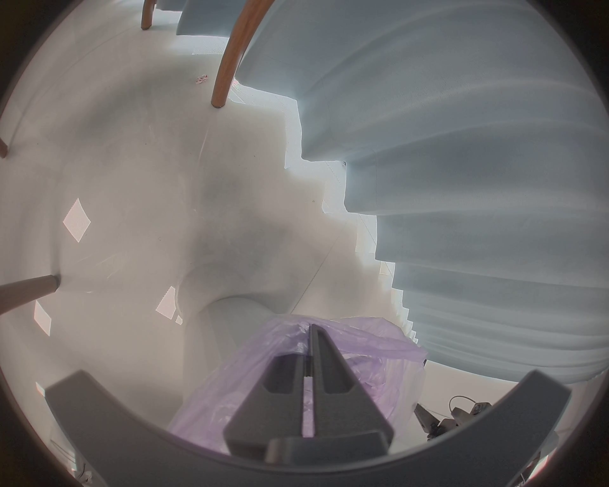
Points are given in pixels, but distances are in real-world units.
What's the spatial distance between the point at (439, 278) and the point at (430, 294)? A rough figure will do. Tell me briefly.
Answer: Best guess: 3 inches.
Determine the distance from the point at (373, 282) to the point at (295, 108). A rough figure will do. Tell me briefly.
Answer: It's about 25 inches.
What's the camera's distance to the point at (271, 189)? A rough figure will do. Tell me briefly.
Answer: The camera is 13 inches from the point at (271, 189).
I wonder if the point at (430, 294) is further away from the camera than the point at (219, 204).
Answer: yes
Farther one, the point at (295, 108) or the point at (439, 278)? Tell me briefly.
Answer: The point at (439, 278) sits farther back.
